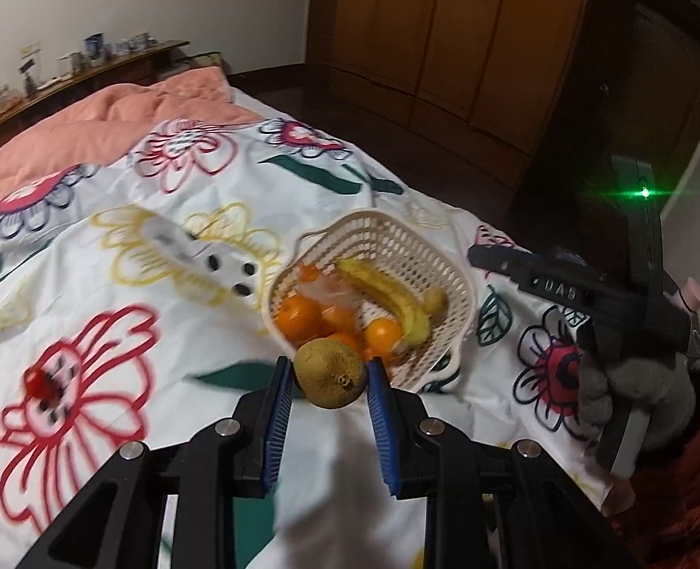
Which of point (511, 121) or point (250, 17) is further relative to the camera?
point (250, 17)

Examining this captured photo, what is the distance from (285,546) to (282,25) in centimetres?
360.0

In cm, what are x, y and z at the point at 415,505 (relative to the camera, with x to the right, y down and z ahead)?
(3.5, 11.1, 13.3)

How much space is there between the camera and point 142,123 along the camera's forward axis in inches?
20.81

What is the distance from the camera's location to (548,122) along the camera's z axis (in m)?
1.204

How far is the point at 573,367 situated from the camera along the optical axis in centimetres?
26.0

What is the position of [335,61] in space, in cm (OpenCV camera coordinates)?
(-7.9, -162.1, 193.6)

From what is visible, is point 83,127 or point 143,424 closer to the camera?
point 143,424

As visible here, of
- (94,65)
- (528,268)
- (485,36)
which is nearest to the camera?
(528,268)

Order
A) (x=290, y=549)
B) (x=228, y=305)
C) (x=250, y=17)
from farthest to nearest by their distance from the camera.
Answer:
(x=250, y=17) > (x=228, y=305) > (x=290, y=549)

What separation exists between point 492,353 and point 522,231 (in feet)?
5.191

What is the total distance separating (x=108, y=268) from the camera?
8.51 inches

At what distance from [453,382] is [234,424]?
26.4 cm

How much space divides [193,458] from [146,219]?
31.7cm

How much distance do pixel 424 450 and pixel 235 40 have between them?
130.47 inches

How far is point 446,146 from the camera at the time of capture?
1.749m

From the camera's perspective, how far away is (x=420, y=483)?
63mm

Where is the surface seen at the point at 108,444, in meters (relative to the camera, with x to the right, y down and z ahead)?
(-0.142, 0.096, 0.134)

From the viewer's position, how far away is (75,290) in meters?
0.200

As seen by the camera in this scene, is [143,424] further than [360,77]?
No

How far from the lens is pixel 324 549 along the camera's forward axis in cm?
10.9

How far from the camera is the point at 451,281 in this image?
30.8 cm

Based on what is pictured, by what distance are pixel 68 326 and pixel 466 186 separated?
1893mm
